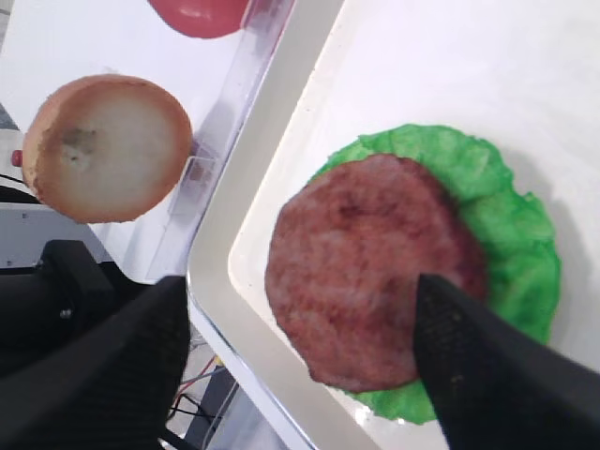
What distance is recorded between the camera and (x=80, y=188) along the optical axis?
263 millimetres

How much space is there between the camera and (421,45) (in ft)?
0.70

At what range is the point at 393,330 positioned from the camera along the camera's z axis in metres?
0.16

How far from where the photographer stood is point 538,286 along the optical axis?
0.510 ft

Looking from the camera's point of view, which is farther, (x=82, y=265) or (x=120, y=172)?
(x=82, y=265)

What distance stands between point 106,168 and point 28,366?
22.2cm

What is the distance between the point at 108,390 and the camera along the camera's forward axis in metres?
0.07

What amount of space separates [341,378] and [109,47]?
352 mm

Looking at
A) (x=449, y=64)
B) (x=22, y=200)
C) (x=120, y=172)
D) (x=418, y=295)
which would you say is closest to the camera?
(x=418, y=295)

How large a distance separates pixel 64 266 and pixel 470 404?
1.316ft

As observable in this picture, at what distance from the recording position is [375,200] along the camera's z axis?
0.17 metres

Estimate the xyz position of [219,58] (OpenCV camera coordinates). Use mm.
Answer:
(-55, -102, 307)

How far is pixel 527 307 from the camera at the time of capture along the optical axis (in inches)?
6.18

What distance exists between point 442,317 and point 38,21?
0.54 meters

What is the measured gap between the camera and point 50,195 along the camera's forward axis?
25.4cm

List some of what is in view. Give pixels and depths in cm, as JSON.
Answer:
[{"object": "patty", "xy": [365, 268], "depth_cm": 16.8}]

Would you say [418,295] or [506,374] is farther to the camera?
[418,295]

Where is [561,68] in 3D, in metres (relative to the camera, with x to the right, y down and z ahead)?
(0.098, -0.054, 0.176)
